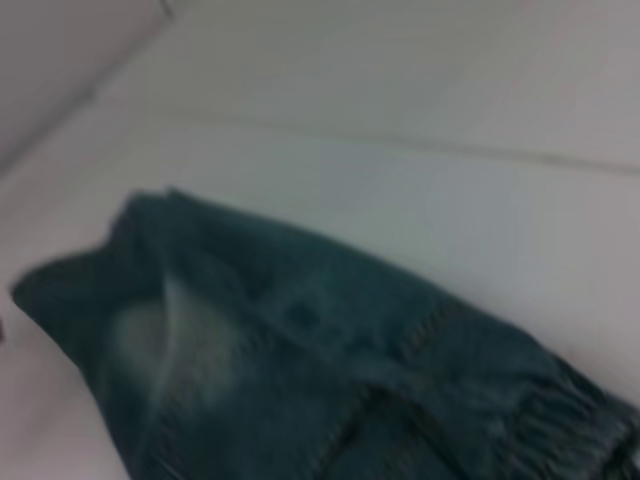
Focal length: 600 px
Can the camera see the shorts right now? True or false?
true
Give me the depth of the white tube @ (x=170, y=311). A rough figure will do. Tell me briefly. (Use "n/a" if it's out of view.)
n/a
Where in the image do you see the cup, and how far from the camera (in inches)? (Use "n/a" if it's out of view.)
n/a
